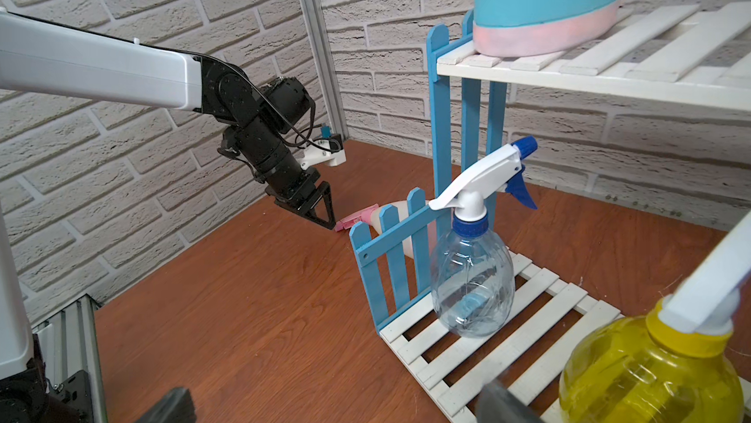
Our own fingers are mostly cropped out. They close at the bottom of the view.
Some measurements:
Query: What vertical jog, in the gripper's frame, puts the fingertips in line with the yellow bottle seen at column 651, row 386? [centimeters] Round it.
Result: Down by 8 centimeters.
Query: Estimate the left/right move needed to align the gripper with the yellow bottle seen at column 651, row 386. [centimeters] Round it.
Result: Right by 20 centimeters.
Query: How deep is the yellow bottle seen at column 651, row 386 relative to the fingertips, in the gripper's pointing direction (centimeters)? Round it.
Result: 7 centimeters.
